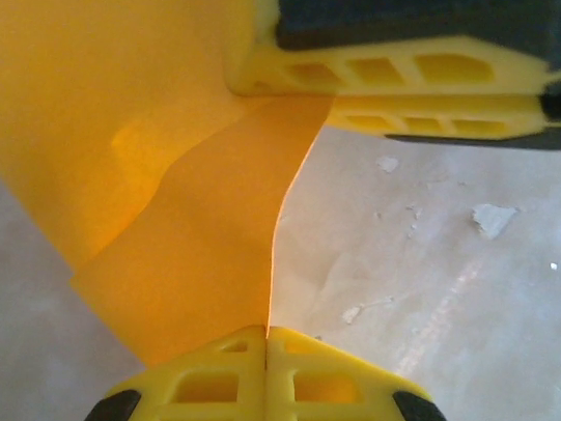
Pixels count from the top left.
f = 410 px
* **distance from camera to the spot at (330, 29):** 0.050 m
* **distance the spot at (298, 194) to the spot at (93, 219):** 0.069 m
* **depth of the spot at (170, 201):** 0.133 m
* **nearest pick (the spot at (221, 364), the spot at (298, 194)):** the spot at (221, 364)
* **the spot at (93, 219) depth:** 0.130 m
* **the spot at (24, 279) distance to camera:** 0.128 m
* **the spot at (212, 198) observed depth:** 0.132 m
